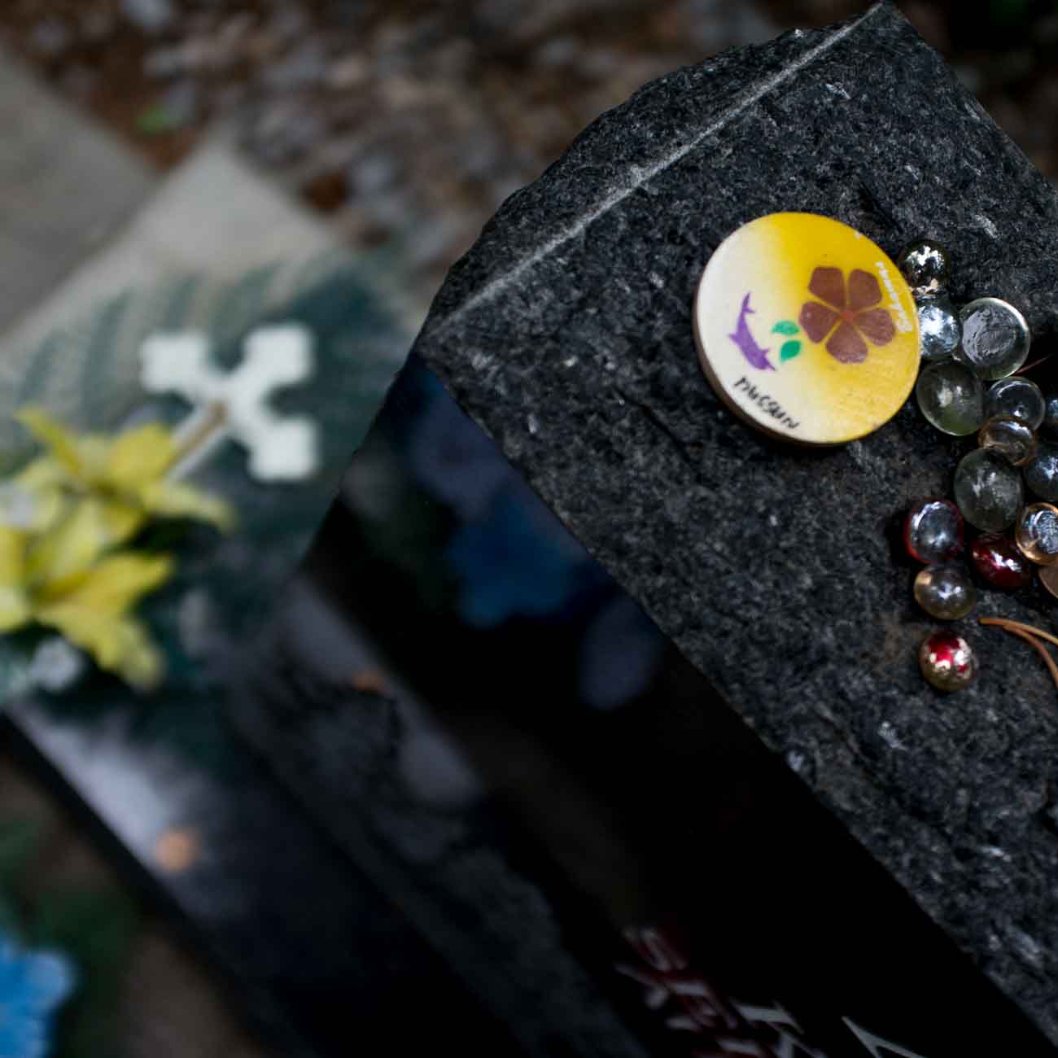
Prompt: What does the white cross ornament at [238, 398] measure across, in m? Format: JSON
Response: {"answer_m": 0.080}

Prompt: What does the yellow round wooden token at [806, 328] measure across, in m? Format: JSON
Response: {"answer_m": 0.058}

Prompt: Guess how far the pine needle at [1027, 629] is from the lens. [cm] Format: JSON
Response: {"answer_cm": 45.6}

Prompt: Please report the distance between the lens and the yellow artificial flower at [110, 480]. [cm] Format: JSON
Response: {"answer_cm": 66.2}

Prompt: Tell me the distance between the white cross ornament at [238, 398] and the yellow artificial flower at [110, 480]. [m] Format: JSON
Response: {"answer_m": 0.072}

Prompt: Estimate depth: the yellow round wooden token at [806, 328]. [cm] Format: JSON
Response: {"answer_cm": 44.2}

